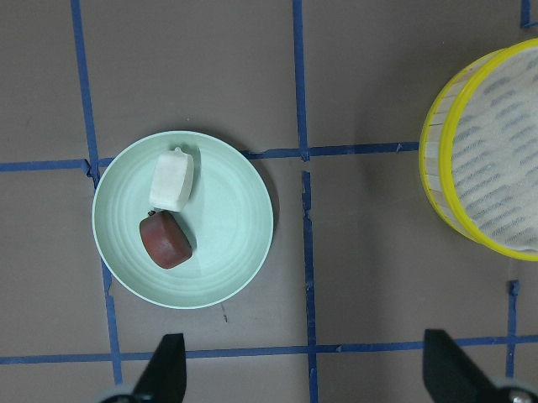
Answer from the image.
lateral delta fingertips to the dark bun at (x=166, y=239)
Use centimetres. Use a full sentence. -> To line the gripper up with the dark bun at (x=166, y=239), it needs to move 12.7 cm to the left.
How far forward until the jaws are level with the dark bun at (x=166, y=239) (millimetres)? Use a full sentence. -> The along-axis distance from the fingertips to the dark bun at (x=166, y=239) works out to 258 mm.
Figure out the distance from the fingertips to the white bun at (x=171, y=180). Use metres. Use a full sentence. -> From the end effector fingertips to the white bun at (x=171, y=180) it is 0.291 m.
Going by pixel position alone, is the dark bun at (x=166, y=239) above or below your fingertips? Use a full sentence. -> The dark bun at (x=166, y=239) appears above the fingertips in the image.
